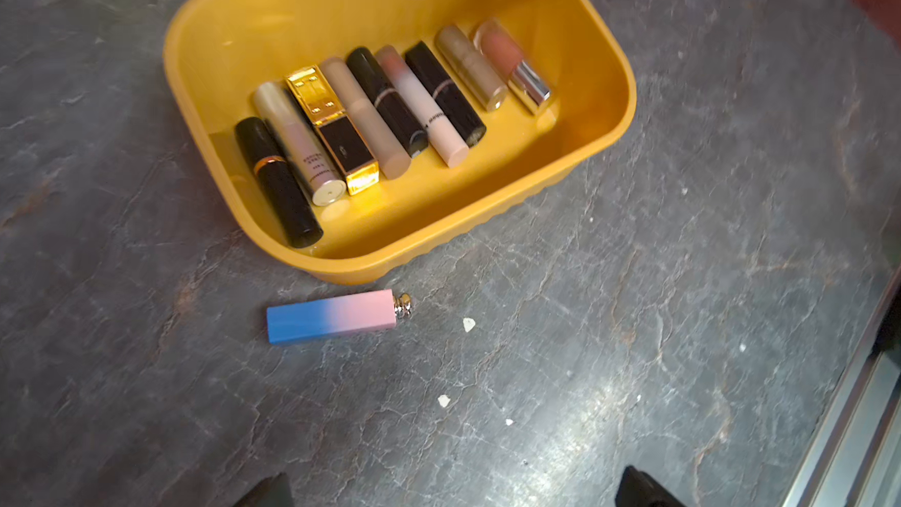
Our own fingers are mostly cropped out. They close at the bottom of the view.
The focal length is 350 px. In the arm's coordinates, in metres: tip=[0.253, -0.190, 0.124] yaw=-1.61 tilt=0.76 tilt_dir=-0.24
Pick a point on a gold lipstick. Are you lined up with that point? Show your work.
Gold lipstick: at (313, 93)
Going straight down, the gripper lands at: (420, 441)
Error right in the picture: about -0.074 m
Error up in the picture: about 0.200 m
Picture right, in the arm's axes = (cos(yaw), sin(yaw)) = (cos(-1.61), sin(-1.61)) = (-0.039, -0.999)
Picture up, in the arm's axes = (-sin(yaw), cos(yaw)) = (0.999, -0.039)
Move = error right * picture right + error up * picture up = -0.074 * (-0.039, -0.999) + 0.200 * (0.999, -0.039) = (0.203, 0.066) m
Goal = tip + move = (0.253, -0.190) + (0.203, 0.066) = (0.456, -0.124) m
Distance to move = sqrt(0.203^2 + 0.066^2) = 0.213 m
Lined up (within 0.02 m)? 0.213 >= 0.02, so no
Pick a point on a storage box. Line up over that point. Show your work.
Storage box: at (241, 38)
Going straight down, the gripper lands at: (420, 441)
Error right in the picture: about -0.109 m
Error up in the picture: about 0.210 m
Picture right, in the arm's axes = (cos(yaw), sin(yaw)) = (cos(-1.61), sin(-1.61)) = (-0.039, -0.999)
Picture up, in the arm's axes = (-sin(yaw), cos(yaw)) = (0.999, -0.039)
Move = error right * picture right + error up * picture up = -0.109 * (-0.039, -0.999) + 0.210 * (0.999, -0.039) = (0.214, 0.101) m
Goal = tip + move = (0.253, -0.190) + (0.214, 0.101) = (0.467, -0.089) m
Distance to move = sqrt(0.214^2 + 0.101^2) = 0.237 m
Lined up to begin with (within 0.02 m)? 0.237 >= 0.02, so no
